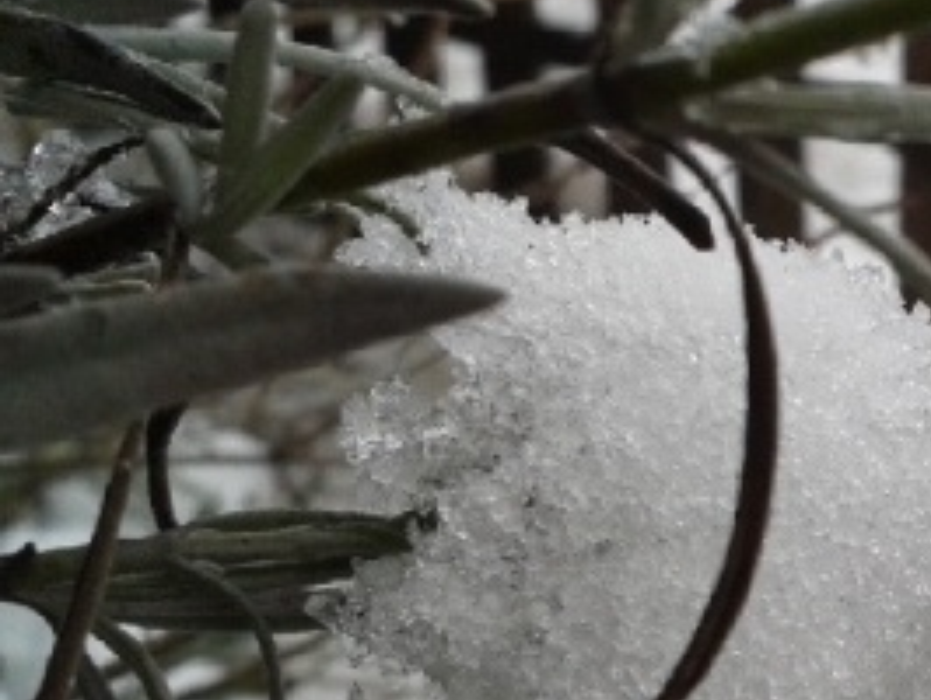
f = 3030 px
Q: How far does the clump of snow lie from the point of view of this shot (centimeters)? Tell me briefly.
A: That's 21.3 cm.
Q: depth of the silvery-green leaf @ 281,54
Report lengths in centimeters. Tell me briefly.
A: I'd estimate 21.3 cm.
